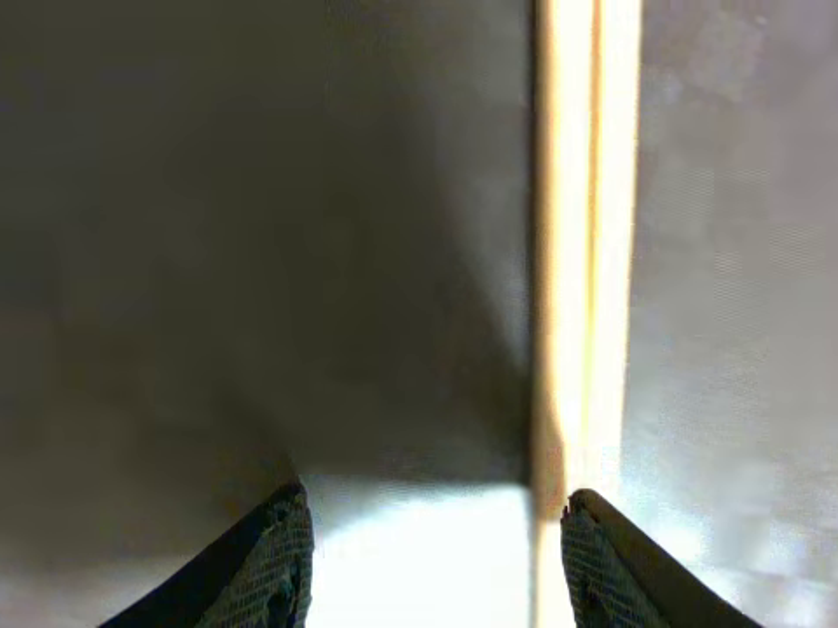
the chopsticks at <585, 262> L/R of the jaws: Right.
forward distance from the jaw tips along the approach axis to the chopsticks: 2.3 cm.
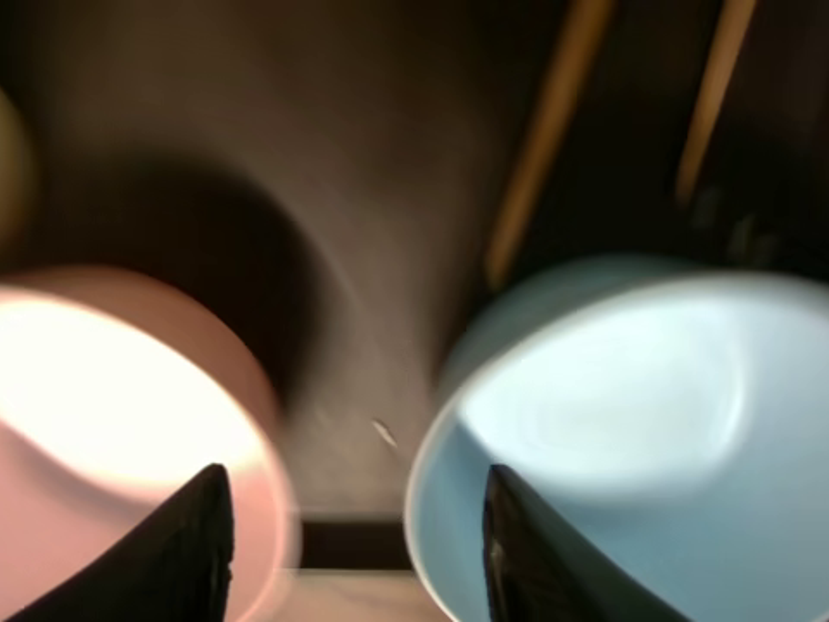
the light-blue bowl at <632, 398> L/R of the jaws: Right.
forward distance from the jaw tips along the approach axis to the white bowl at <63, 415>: 8.0 cm.
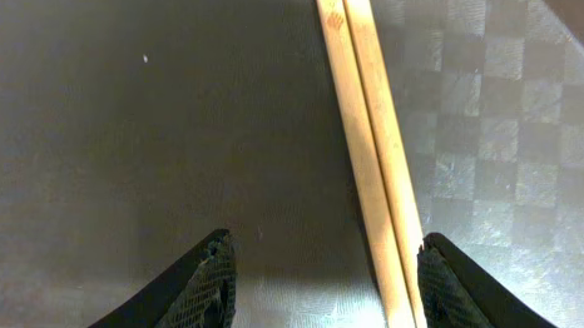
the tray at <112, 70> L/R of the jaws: Left.
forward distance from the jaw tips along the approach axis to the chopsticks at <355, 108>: 3.9 cm.
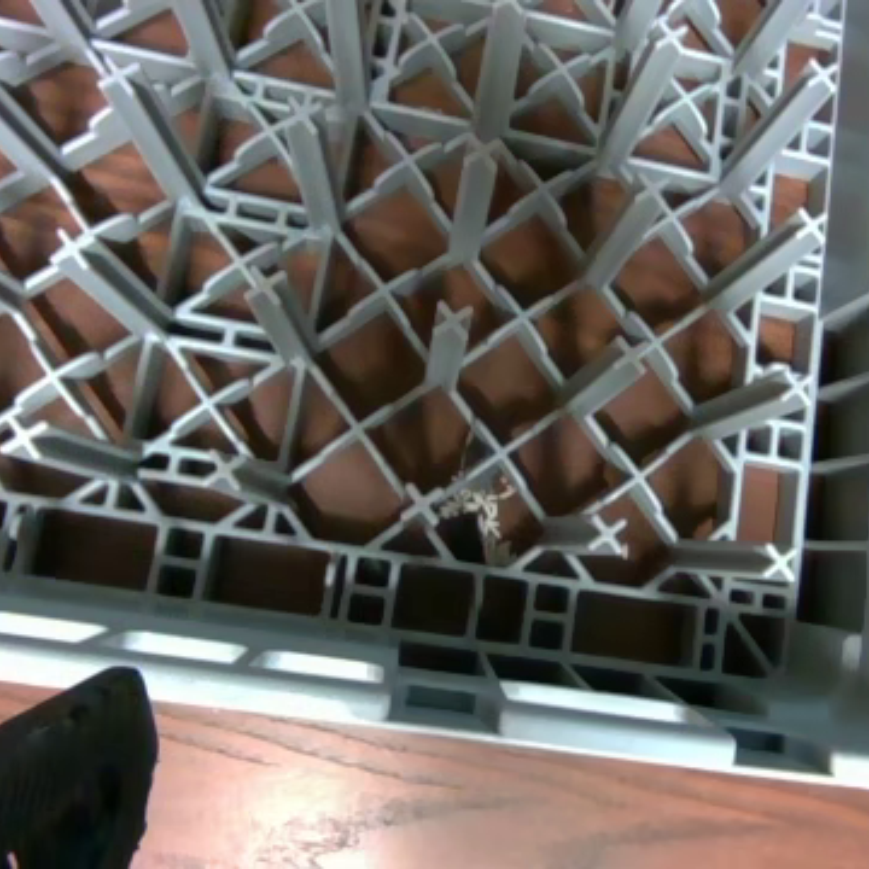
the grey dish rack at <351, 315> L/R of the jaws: Left.
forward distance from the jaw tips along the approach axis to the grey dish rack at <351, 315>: 21.9 cm.
